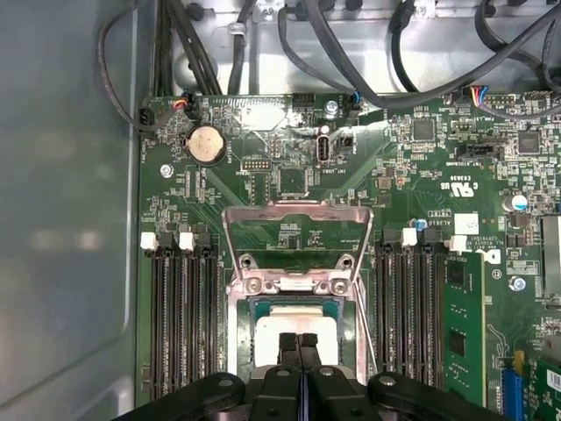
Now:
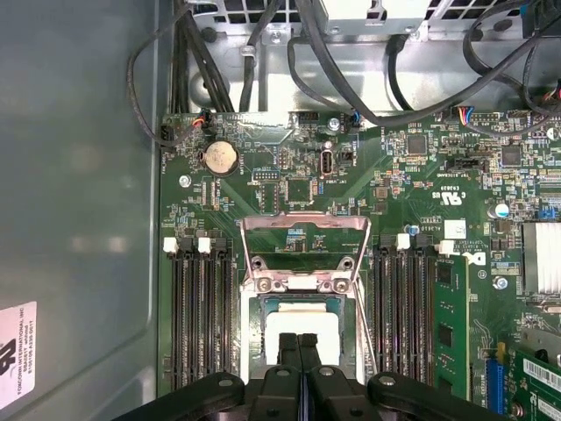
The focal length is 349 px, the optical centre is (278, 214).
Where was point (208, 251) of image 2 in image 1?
[190, 248]
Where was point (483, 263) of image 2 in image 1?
[498, 262]
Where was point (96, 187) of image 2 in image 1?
[55, 172]
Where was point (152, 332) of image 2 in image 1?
[130, 338]
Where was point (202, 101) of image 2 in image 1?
[187, 84]
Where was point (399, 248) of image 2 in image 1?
[404, 245]
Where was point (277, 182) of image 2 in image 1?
[268, 172]
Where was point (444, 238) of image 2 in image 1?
[455, 233]
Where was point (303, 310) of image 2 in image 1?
[297, 314]
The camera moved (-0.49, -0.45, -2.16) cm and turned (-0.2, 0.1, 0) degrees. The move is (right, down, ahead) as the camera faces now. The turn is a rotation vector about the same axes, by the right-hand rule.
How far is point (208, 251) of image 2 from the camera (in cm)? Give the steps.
Same point in image 1: (190, 248)
Lens distortion: small
Without the rotation = (190, 248) rotated by (0.2, -0.1, 0) degrees = (189, 247)
Disparity in x = 189 - 208 = -19 px
Pixels from centre = 189 - 278 = -89 px
Depth = (focal length × move right - pixels from centre × move ahead) / disparity = (349 × (-0.49) - (-89) × (-2.16)) / (-19) = (-171.01 - 192.24) / (-19) = -363.25 / (-19) = 19.1 cm
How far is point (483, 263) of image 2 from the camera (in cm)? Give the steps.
Same point in image 1: (498, 262)
Lens distortion: small
Without the rotation = (498, 262) rotated by (0.2, -0.1, 0) degrees = (497, 261)
Disparity in x = 497 - 483 = 14 px
Pixels from centre = 497 - 278 = 219 px
Depth = (focal length × move right - pixels from centre × move ahead) / disparity = (349 × (-0.49) - 219 × (-2.16)) / 14 = (-171.01 - (-473.04)) / 14 = 302.03 / 14 = 21.6 cm
